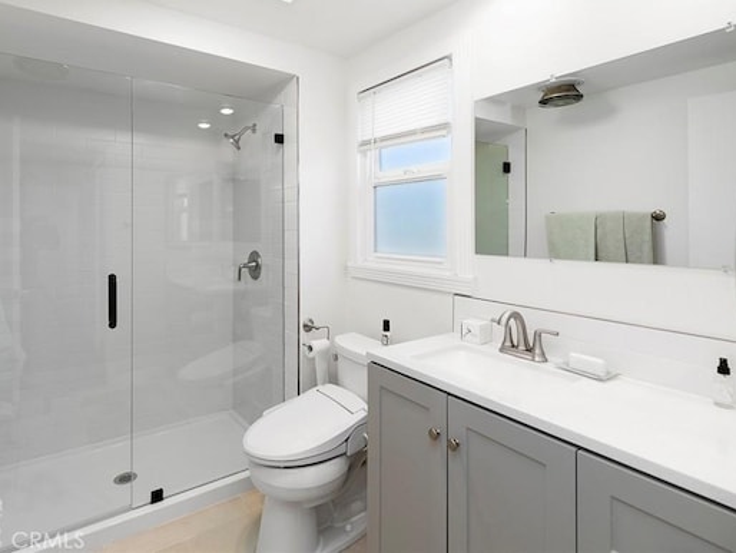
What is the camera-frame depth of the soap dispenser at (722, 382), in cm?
109.9
